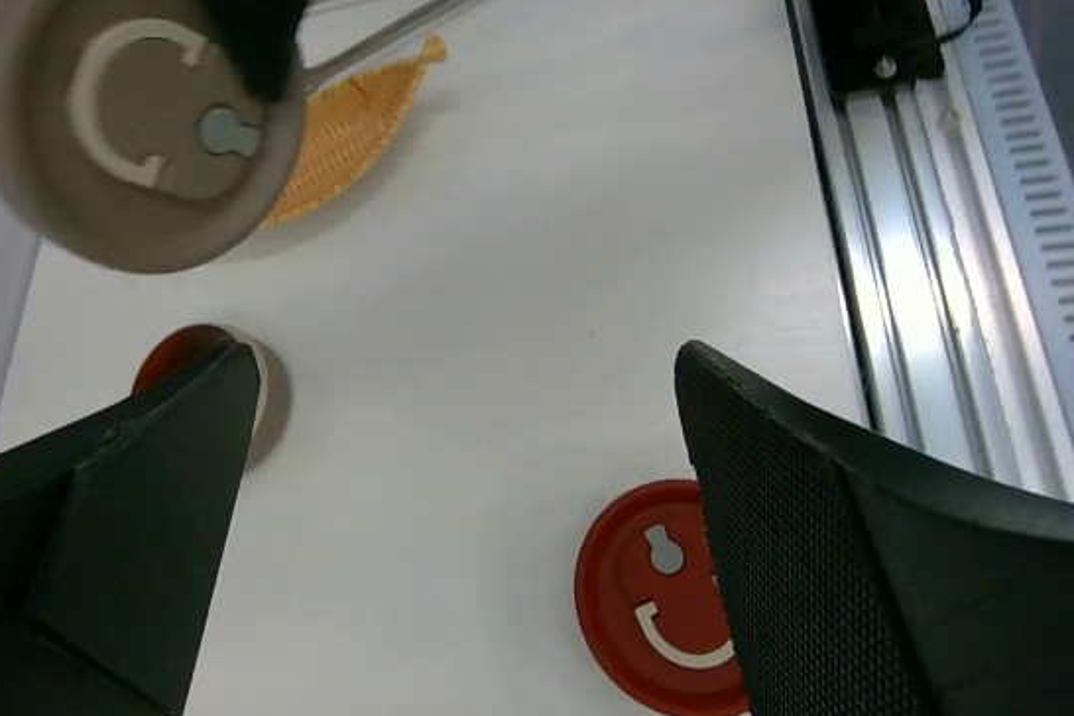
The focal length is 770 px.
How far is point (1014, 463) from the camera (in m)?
0.412
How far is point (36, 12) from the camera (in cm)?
22.0
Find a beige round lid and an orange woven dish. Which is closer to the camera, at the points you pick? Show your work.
Beige round lid: pixel (122, 136), depth ~ 25.1 cm
Orange woven dish: pixel (355, 120), depth ~ 65.8 cm
Depths: 25.1 < 65.8
Closer: beige round lid
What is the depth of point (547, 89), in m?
0.614
